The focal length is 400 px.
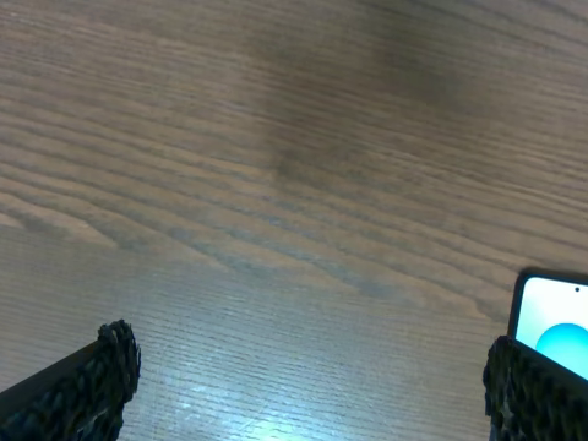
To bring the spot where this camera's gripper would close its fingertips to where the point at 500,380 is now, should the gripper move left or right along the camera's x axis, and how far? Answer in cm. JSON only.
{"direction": "right", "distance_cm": 4.7}

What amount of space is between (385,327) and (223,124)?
17.4 cm

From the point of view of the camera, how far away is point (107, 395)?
92 mm

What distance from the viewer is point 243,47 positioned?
0.884ft

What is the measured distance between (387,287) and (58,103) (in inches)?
9.87

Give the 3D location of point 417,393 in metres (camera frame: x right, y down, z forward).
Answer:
(0.083, 0.117, 0.263)

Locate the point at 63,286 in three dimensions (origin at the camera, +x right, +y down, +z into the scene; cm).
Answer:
(-15.1, 4.3, 26.5)

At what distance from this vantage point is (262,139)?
268mm

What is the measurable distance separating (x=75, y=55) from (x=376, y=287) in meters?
0.254

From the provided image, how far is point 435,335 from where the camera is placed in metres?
0.264

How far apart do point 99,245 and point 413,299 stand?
0.692 feet

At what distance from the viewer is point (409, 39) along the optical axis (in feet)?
0.884

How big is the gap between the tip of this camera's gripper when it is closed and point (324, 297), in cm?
17.1

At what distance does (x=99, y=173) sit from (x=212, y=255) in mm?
92

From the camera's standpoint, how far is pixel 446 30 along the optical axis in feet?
0.883

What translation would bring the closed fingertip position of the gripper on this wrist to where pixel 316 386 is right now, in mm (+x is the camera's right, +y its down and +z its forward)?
(12, 76, 168)

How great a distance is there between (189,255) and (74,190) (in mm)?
87

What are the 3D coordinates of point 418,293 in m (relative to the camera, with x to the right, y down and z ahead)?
(0.084, 0.049, 0.265)

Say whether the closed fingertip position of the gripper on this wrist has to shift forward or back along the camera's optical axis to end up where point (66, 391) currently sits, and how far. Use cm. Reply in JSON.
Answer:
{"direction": "back", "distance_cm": 1.8}

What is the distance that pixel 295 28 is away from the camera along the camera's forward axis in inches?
10.62

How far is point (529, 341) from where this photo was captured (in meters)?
0.256

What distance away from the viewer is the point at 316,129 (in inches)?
10.54
